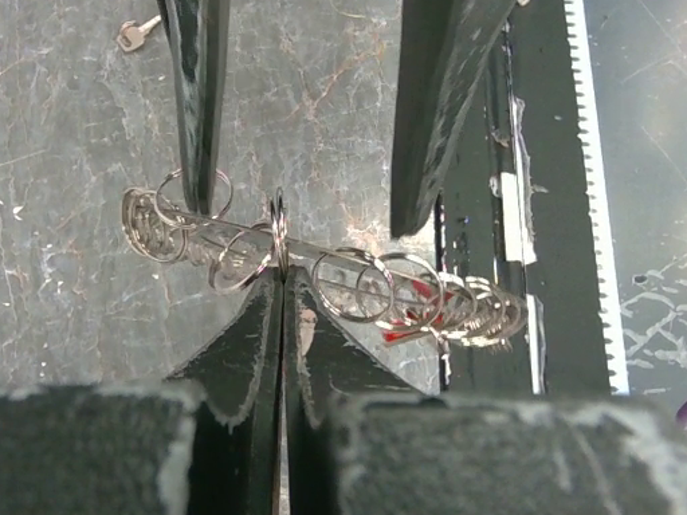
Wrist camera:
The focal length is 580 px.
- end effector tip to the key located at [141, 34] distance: 40.9 cm
